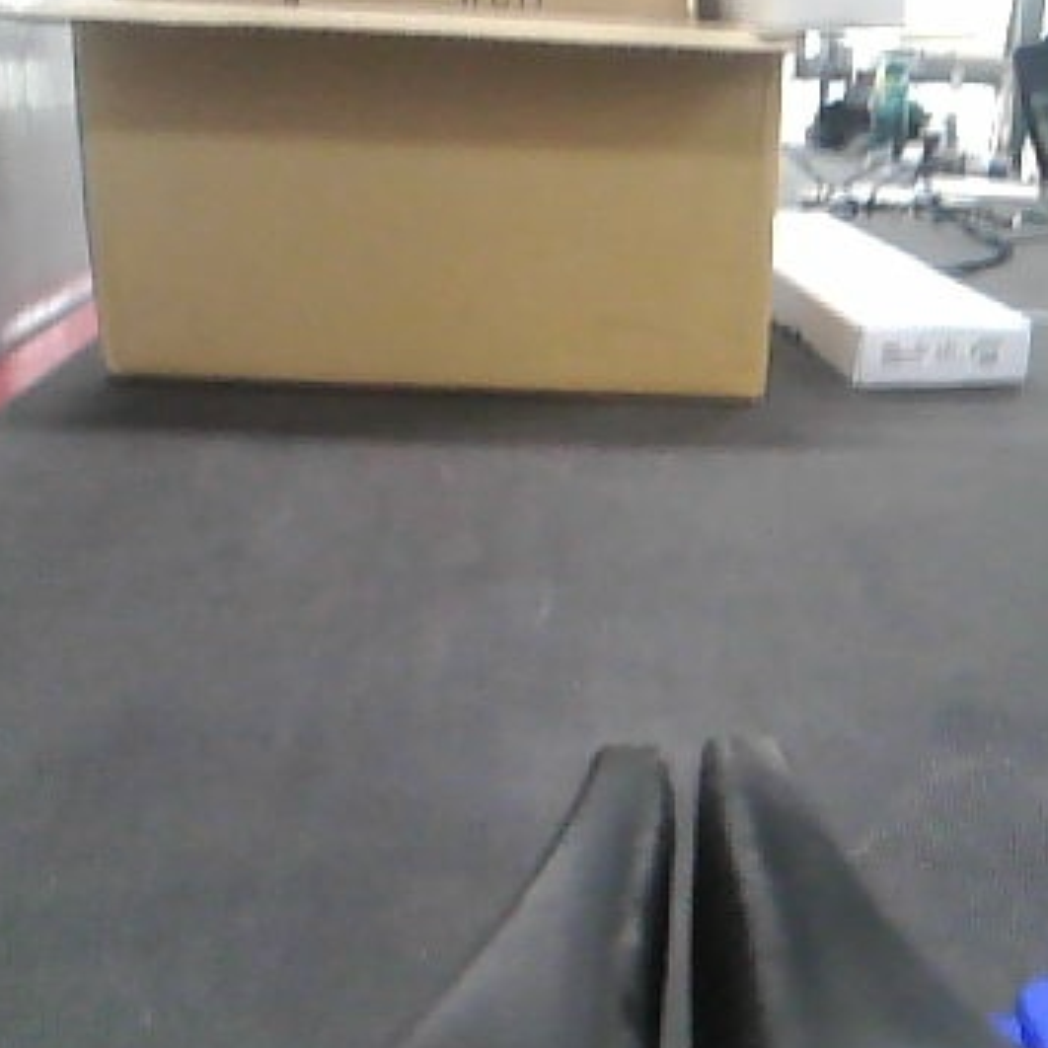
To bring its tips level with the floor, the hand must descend 194mm.
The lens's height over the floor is 259mm.
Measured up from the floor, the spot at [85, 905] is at 0mm.
